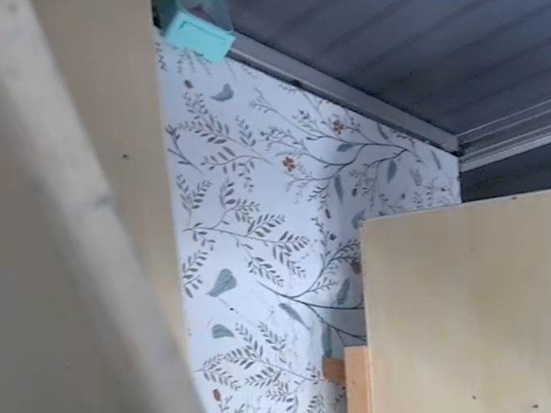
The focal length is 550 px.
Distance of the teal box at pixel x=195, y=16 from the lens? Around 0.475 meters
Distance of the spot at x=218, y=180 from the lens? Around 0.492 meters
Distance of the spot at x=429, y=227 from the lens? Around 0.488 meters
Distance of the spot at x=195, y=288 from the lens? Around 0.456 meters
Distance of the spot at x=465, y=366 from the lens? Around 0.452 meters
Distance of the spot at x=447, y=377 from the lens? Around 0.457 meters
